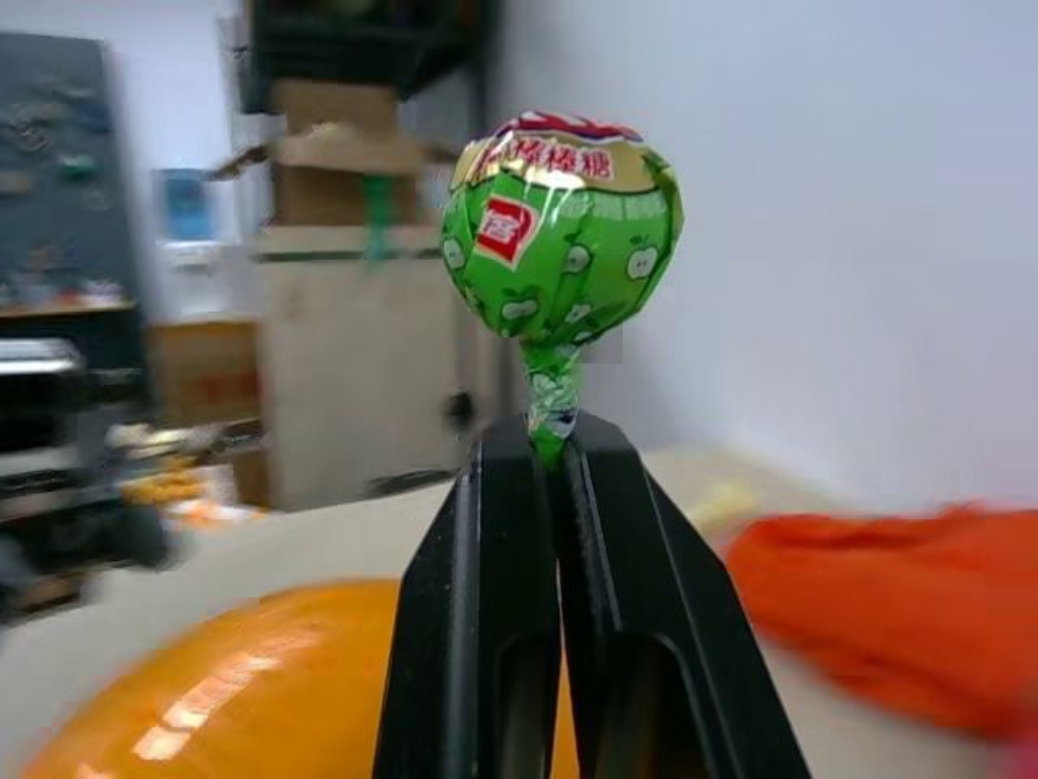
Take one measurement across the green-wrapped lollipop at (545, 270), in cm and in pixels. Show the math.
True size ≈ 3.0 cm
Edges: (444, 213), (628, 318)
Size in the image = √((628 − 444)² + (318 − 213)²) = 212 px
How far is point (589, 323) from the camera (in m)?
0.088
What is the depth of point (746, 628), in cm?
6.2
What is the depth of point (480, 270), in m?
0.086
